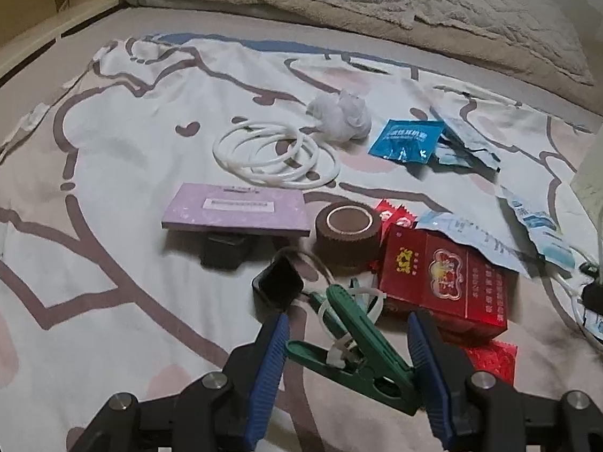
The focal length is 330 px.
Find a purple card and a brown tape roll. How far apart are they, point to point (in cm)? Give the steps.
Purple card: pixel (198, 208), depth ≈ 19.8 cm
Brown tape roll: pixel (347, 227), depth ≈ 20.6 cm
Difference across the image ≈ 9.7 cm
Depth difference = 20.6 − 19.8 = 0.8 cm
Total distance = √(difference across the image² + depth difference²) = √(9.7² + 0.8²) = 9.7 cm
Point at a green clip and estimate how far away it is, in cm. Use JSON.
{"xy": [382, 376], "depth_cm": 10.0}
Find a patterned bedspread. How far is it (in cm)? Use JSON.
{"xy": [64, 289], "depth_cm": 14.5}
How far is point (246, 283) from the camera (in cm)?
19.4
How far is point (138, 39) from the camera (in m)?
0.348
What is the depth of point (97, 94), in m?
0.259
